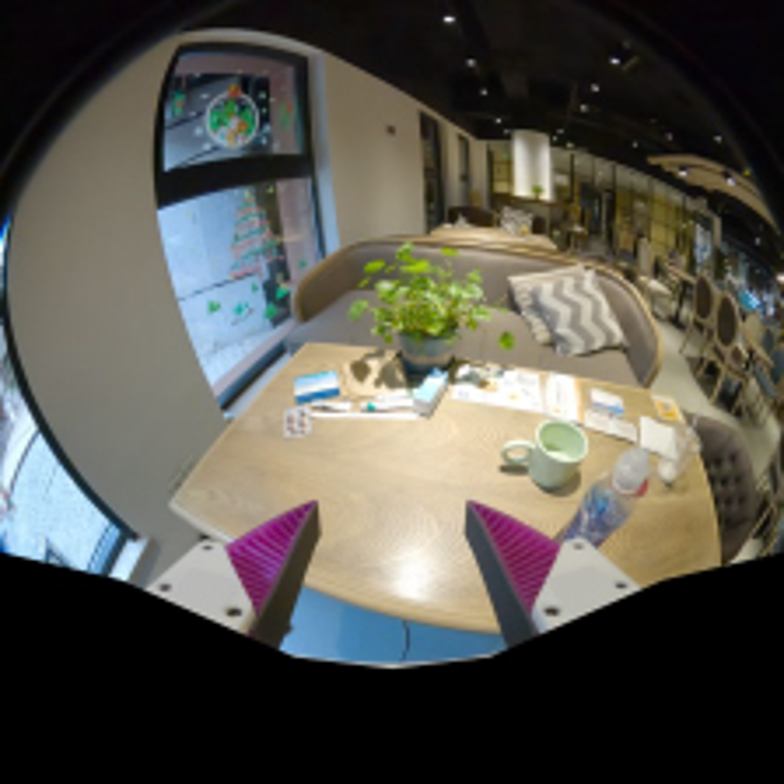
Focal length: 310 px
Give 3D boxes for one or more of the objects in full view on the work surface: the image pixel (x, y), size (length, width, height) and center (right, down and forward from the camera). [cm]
1. light green mug: [519, 453]; [15.4, 10.3, 7.8]; [27.3, 11.2, 48.4] cm

